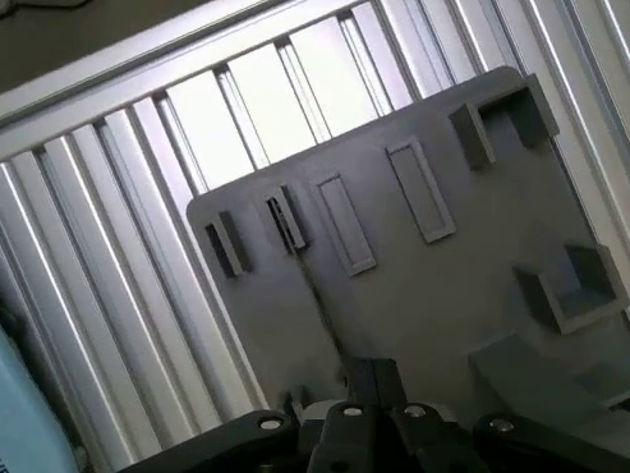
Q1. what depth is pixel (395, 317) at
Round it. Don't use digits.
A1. twenty-nine centimetres

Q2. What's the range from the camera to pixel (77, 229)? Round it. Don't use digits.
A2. thirty-one centimetres

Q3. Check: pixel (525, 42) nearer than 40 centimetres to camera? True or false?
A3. true

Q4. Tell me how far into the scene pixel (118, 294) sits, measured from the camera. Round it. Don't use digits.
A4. thirty centimetres

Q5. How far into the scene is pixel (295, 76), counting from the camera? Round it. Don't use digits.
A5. twenty-nine centimetres

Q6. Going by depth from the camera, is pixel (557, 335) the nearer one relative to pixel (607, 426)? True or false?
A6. false

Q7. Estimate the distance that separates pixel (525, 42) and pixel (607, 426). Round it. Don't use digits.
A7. twenty-two centimetres

